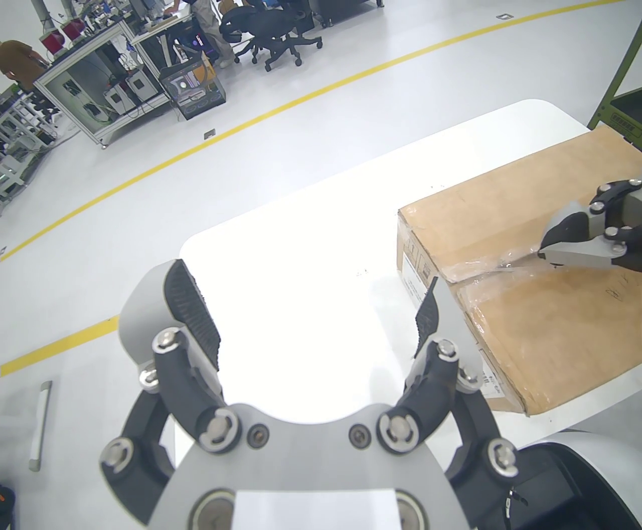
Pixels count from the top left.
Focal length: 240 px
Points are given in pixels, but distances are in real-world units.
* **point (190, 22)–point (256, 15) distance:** 0.7 metres
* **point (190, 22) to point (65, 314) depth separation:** 0.7 metres
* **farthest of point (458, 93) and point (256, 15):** point (256, 15)
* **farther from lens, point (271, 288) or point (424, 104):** point (424, 104)
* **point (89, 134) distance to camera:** 2.5 metres
